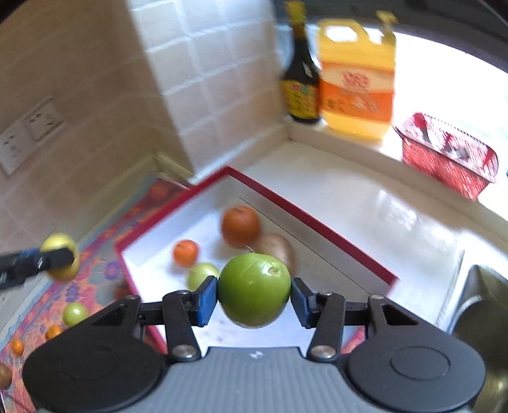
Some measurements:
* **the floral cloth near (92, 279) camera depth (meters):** 0.364
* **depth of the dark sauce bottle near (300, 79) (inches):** 15.5
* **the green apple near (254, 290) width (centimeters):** 4.0
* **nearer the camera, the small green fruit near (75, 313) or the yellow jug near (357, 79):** small green fruit
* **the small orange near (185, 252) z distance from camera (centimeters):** 32.3
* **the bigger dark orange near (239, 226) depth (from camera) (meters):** 0.312
